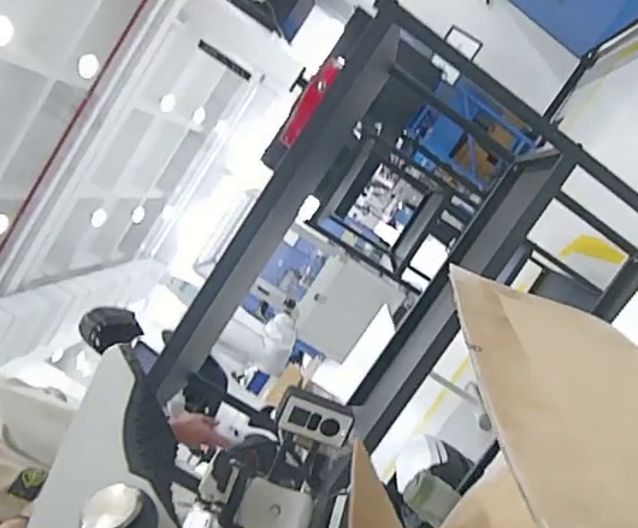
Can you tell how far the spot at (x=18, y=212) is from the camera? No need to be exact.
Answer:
The distance from the camera to the spot at (x=18, y=212) is 5.91 metres.
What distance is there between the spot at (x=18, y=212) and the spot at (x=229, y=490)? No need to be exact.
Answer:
Measured point to point, the spot at (x=18, y=212) and the spot at (x=229, y=490) are 6.07 metres apart.
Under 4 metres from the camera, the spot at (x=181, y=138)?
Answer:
No
